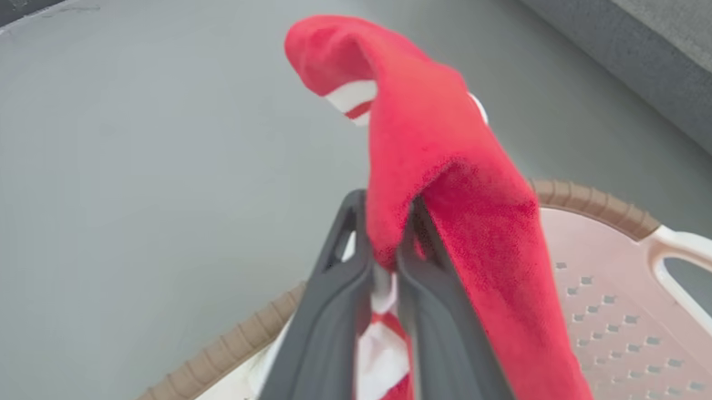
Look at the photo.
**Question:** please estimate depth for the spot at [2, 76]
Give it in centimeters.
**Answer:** The depth is 46.6 centimeters.

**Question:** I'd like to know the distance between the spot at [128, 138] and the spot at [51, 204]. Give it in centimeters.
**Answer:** My estimate is 8.5 centimeters.

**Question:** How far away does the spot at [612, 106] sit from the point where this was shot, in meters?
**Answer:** Depth: 0.424 meters.

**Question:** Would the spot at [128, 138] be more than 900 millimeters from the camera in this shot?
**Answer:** No.

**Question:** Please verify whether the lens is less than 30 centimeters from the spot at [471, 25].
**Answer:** No.

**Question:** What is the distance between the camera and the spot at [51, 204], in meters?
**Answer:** 0.404 meters, roughly.

